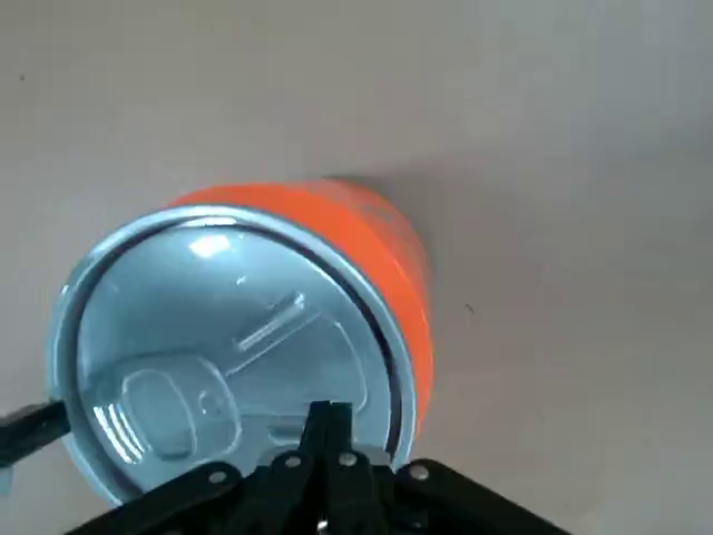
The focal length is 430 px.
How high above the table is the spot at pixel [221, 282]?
Relative to the table, the height of the spot at pixel [221, 282] is 20.6 centimeters.
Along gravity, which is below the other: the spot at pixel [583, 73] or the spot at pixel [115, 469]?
Of the spot at pixel [583, 73] and the spot at pixel [115, 469], the spot at pixel [583, 73] is lower.
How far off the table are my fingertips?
To bring its tips level with the table, the hand must descend 22.6 centimeters.
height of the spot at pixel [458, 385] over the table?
Measured up from the table, the spot at pixel [458, 385] is at 0.0 centimeters.
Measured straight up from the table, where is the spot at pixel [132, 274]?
Measured up from the table, the spot at pixel [132, 274] is at 20.6 centimeters.
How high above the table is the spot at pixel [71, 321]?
Relative to the table, the height of the spot at pixel [71, 321] is 20.9 centimeters.
